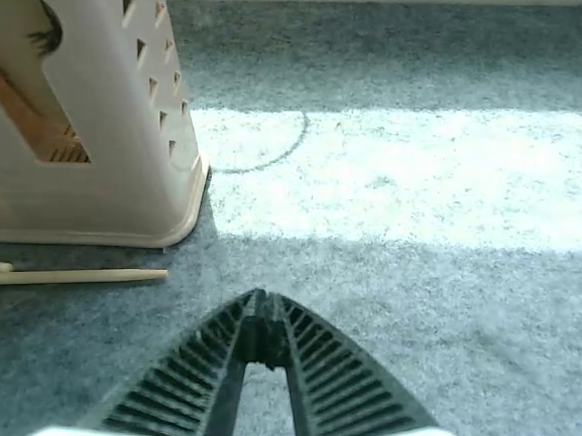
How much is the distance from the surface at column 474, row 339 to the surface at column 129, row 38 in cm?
about 17.9 centimetres
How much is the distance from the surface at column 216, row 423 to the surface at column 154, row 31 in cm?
about 13.7 centimetres
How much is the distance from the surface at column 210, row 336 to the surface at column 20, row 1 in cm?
about 11.4 centimetres
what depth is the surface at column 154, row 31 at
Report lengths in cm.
about 16.4 centimetres
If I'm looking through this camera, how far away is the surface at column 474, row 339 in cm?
about 19.8 centimetres
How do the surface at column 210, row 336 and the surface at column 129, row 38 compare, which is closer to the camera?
the surface at column 210, row 336
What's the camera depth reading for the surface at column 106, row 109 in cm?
about 16.2 centimetres
